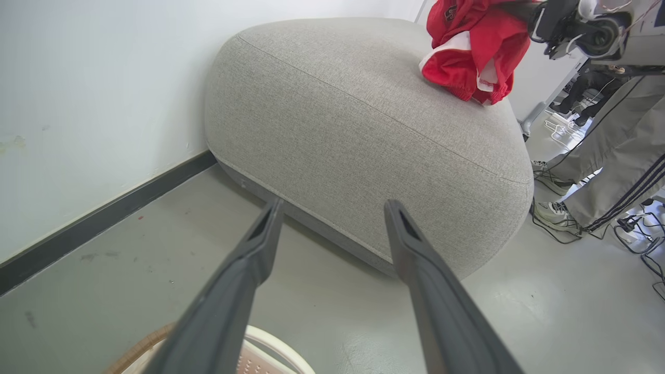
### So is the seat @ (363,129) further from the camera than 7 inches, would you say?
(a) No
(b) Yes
b

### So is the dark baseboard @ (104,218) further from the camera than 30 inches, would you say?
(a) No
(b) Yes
a

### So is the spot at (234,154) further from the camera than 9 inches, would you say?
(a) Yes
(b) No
a

